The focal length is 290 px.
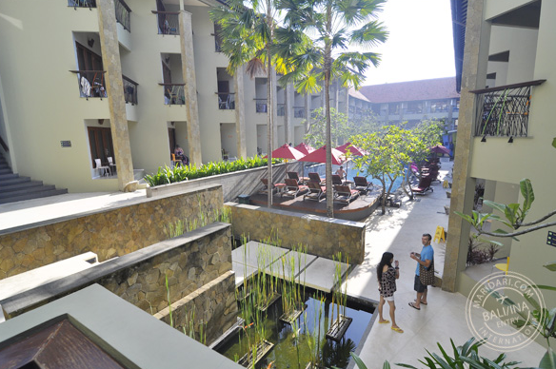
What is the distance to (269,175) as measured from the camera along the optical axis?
38.2 feet

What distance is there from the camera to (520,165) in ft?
16.0

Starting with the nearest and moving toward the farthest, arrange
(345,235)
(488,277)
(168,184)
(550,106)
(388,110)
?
(550,106) → (488,277) → (345,235) → (168,184) → (388,110)

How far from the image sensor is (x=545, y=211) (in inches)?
178

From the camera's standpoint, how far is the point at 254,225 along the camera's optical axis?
9.16 meters

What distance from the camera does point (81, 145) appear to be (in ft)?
39.2

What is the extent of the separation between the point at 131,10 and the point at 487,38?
16.0 metres

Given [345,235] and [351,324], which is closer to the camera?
[351,324]

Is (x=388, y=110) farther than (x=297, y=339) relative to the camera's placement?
Yes

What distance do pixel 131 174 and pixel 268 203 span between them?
6.30 m

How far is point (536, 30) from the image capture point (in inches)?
288

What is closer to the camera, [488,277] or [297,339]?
[297,339]

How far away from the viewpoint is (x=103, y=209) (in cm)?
700

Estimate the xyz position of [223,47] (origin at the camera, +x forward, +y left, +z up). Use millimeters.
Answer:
(11311, 2161, 5436)

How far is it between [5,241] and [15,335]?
5368mm

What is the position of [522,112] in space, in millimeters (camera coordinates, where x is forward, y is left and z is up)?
(5535, -4757, 1399)

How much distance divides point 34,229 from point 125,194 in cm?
596

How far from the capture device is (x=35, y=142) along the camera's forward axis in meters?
11.7

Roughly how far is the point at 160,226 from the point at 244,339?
4.33 m

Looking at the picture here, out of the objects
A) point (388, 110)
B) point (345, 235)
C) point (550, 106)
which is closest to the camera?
point (550, 106)

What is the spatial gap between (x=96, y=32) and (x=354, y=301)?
14119 mm

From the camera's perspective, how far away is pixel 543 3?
4.47 m

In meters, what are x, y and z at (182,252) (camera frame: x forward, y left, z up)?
(4.72, 1.57, -1.12)
